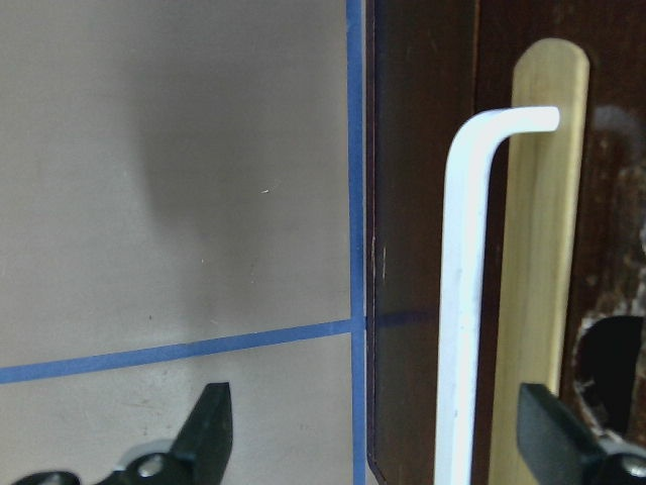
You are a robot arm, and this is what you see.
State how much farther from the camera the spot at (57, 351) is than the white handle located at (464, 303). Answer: 13.7 centimeters
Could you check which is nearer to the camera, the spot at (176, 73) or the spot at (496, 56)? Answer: the spot at (496, 56)
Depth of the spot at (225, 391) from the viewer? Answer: 13.4 centimeters
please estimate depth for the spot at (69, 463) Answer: 30.9 centimeters
